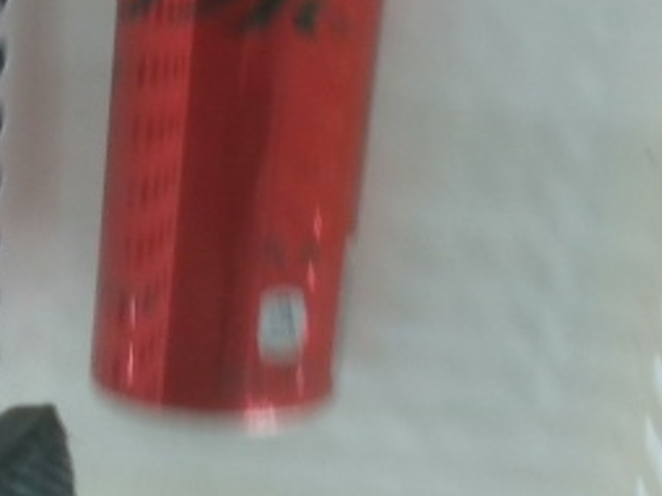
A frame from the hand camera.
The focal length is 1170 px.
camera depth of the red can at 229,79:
214 mm
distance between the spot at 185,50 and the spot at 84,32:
59 mm
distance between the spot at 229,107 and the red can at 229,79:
5 mm
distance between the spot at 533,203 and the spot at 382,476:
74 mm
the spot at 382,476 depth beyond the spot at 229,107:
64 mm
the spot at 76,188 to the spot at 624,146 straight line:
123 mm
